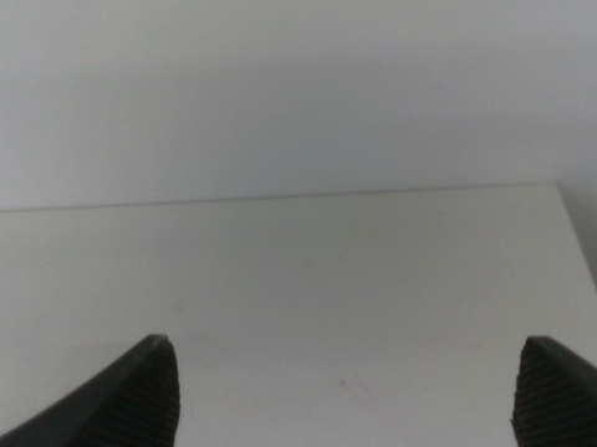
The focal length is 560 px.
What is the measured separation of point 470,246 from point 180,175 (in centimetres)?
31.3

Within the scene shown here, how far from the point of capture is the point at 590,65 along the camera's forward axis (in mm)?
492

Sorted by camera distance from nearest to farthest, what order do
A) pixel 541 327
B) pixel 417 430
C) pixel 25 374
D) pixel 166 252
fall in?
pixel 417 430
pixel 541 327
pixel 25 374
pixel 166 252

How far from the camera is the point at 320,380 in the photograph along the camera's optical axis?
0.481m

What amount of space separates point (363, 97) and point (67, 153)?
0.313m

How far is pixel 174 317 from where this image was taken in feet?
1.769

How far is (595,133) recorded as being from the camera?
54.8 cm

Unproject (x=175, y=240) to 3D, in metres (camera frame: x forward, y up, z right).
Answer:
(0.603, -0.018, -0.130)

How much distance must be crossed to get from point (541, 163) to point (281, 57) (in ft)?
0.957

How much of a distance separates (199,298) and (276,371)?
0.112 m

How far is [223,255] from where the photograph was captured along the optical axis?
1.907 ft

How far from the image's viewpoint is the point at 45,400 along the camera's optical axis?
502 mm

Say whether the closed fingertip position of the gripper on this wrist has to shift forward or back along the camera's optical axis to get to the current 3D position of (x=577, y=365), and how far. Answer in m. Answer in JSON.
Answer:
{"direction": "back", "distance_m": 0.019}

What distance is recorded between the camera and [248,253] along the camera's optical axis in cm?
57.8

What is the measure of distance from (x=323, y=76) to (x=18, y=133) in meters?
0.316

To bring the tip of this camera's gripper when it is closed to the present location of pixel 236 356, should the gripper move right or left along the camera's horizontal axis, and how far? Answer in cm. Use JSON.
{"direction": "left", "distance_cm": 6.6}

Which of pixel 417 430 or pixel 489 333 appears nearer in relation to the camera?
pixel 417 430

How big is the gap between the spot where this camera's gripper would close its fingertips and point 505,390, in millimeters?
386

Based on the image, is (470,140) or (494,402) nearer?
(494,402)

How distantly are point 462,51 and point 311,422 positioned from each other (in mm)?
341

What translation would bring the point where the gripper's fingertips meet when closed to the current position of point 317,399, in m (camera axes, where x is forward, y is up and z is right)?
(0.353, -0.116, 0.005)

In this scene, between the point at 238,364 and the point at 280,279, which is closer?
the point at 238,364

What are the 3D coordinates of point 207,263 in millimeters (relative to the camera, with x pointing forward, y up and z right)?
(577, -41, -93)

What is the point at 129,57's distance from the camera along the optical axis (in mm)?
511

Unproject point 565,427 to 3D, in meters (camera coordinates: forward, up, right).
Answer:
(0.097, -0.036, 0.046)

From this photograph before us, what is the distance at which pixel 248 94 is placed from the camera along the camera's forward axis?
1.747 ft

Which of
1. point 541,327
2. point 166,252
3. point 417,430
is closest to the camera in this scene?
point 417,430
